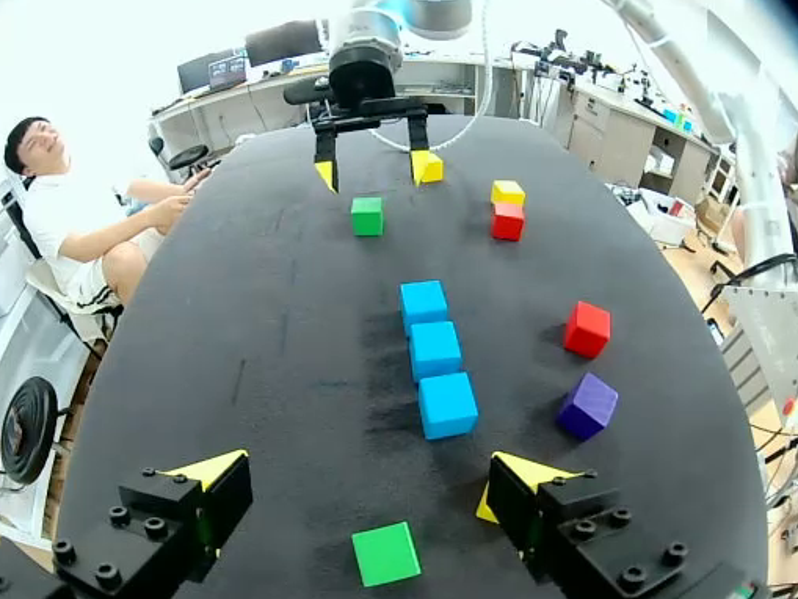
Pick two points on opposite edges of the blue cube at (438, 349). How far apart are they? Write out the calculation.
Actual size ≈ 3.4 cm
Endpoints: (409, 353), (459, 347)
Apparent size = √((459 − 409)² + (353 − 347)²) = 50 px
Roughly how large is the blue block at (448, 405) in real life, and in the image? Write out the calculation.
Actual size ≈ 3.7 cm
Endpoints: (443, 376), (453, 435)
Apparent size = √((453 − 443)² + (435 − 376)²) = 60 px
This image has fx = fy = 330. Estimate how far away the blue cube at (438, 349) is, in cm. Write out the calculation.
Distance = focal length × actual size ÷ apparent size = 330 × 3.4 ÷ 50 = 22.4 cm
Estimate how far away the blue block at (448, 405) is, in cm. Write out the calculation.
Distance = focal length × actual size ÷ apparent size = 330 × 3.7 ÷ 60 = 20.4 cm
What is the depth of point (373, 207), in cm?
31.8
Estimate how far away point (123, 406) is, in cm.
23.6
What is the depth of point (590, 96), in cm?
118.6
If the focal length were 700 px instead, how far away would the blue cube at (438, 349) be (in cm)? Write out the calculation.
Distance = focal length × actual size ÷ apparent size = 700 × 3.4 ÷ 50 = 47.6 cm
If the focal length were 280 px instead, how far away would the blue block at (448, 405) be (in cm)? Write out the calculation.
Distance = focal length × actual size ÷ apparent size = 280 × 3.7 ÷ 60 = 17.3 cm
